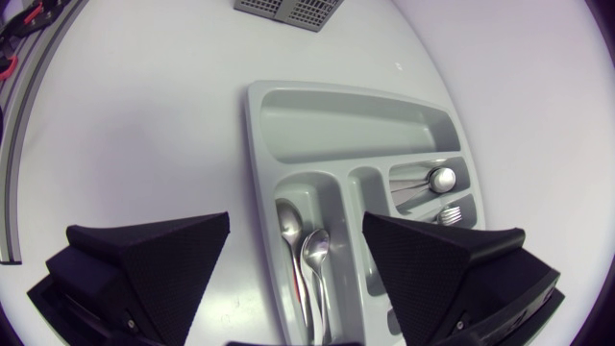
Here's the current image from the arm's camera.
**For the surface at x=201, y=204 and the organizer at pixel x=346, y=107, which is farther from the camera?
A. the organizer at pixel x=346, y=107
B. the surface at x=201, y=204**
A

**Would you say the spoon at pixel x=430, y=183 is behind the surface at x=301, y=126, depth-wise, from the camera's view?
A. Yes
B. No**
A

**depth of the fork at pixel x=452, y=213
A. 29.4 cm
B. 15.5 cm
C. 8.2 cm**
A

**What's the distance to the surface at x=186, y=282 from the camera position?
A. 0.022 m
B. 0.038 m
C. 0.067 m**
C

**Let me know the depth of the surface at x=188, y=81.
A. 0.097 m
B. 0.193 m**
B

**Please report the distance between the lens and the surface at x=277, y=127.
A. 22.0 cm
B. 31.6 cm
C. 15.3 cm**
A

